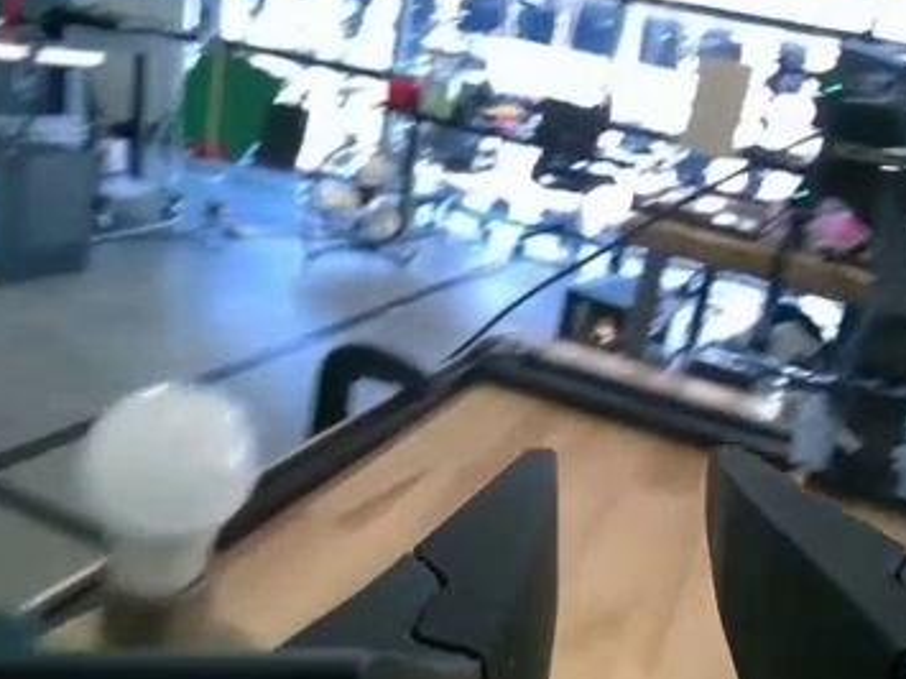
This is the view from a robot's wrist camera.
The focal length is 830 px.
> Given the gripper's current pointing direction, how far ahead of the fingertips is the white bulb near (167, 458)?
6 inches or so.
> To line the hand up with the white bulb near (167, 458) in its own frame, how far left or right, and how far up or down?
The gripper should go 6 inches to the left and 3 inches down.
